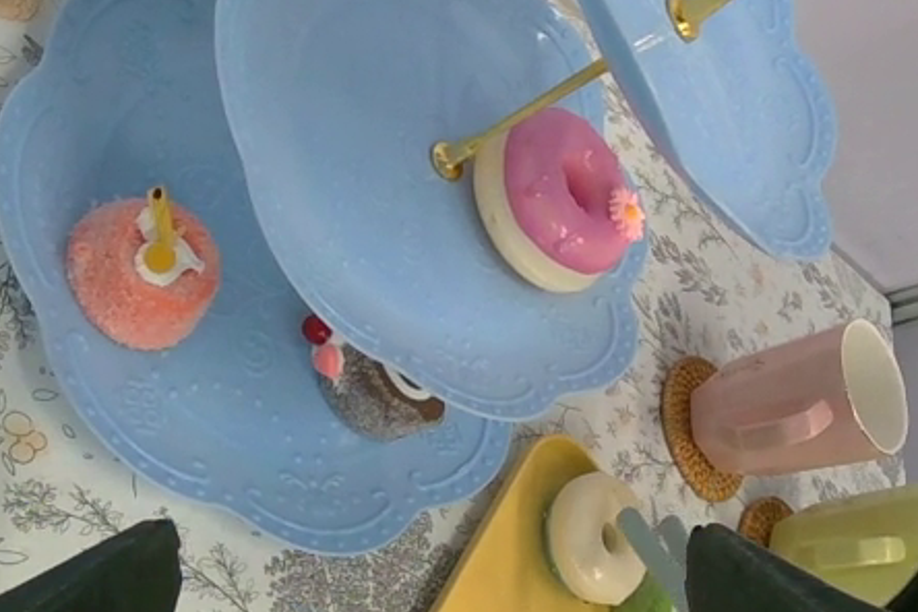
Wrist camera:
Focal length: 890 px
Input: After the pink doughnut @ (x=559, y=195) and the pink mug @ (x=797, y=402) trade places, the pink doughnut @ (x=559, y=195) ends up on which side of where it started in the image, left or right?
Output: right
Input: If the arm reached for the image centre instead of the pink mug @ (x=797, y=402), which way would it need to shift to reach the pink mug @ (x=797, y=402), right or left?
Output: right
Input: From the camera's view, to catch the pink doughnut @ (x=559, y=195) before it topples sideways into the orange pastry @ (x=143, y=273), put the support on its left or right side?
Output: left
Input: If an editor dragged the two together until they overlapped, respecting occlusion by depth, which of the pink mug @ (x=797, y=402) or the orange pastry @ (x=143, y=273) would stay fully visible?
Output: the orange pastry
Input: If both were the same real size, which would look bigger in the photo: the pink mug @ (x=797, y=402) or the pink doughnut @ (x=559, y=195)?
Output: the pink doughnut
